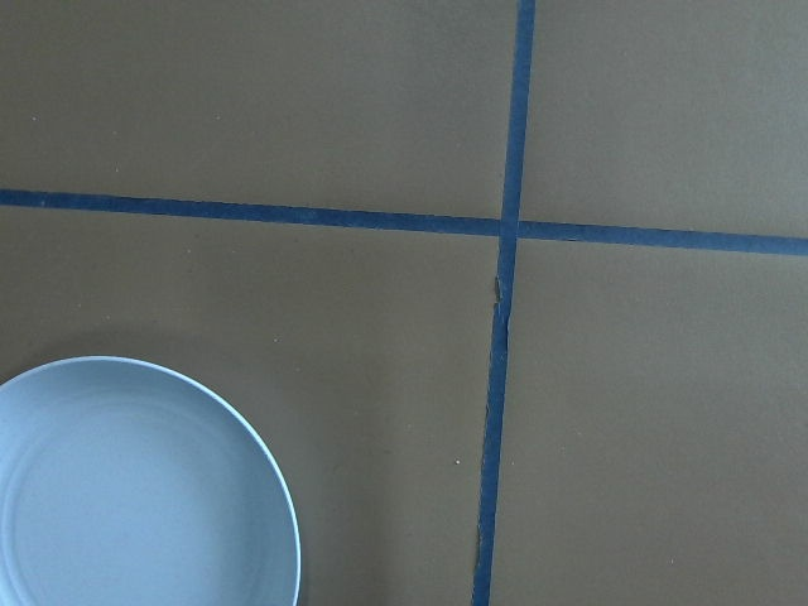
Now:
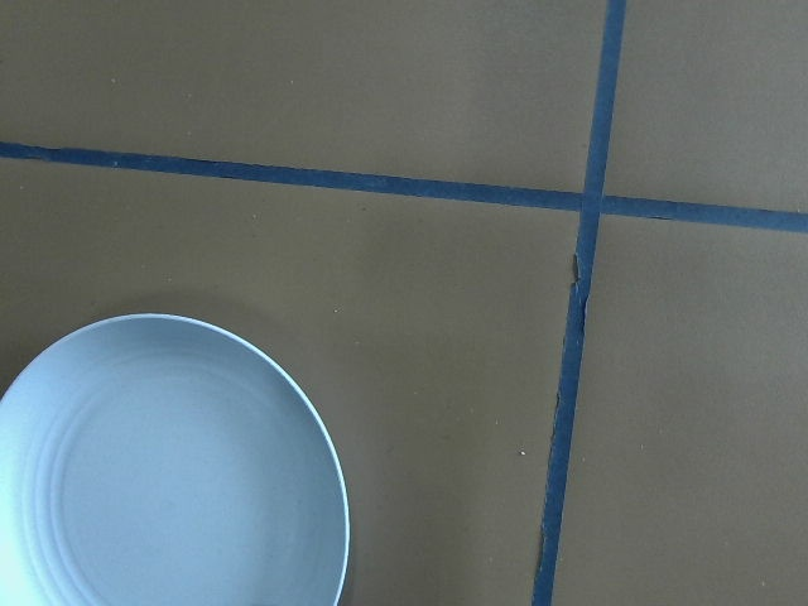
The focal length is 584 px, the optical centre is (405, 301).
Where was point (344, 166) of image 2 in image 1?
[274, 199]
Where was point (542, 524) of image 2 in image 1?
[478, 525]
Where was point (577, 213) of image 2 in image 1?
[496, 238]
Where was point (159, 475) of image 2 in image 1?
[111, 508]
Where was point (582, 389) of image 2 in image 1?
[508, 400]
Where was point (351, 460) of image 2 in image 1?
[298, 479]
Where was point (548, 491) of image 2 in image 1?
[482, 495]
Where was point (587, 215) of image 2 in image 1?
[506, 239]
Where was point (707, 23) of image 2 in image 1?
[606, 57]
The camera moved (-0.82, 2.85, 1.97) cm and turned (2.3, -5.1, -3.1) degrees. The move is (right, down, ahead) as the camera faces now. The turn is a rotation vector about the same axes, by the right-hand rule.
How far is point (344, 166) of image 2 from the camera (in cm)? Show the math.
In image 1: (274, 199)
Lens distortion: small
With the camera's turn undone = (274, 199) rotated by (-2.3, 5.1, 3.1) degrees = (333, 219)
Disparity in y = 219 - 166 = 53 px
Pixels from centre = 219 - 301 = -82 px
Depth = (focal length * move down - pixels from centre * move ahead) / disparity = (584 * 2.85 - (-82) * 1.97) / 53 = (1664.4 - (-161.54)) / 53 = 1825.94 / 53 = 34.5 cm
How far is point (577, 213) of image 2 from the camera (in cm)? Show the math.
In image 1: (496, 238)
Lens distortion: small
With the camera's turn undone = (496, 238) rotated by (-2.3, 5.1, 3.1) degrees = (552, 267)
Disparity in y = 267 - 213 = 54 px
Pixels from centre = 267 - 301 = -34 px
Depth = (focal length * move down - pixels from centre * move ahead) / disparity = (584 * 2.85 - (-34) * 1.97) / 54 = (1664.4 - (-66.98)) / 54 = 1731.38 / 54 = 32.1 cm
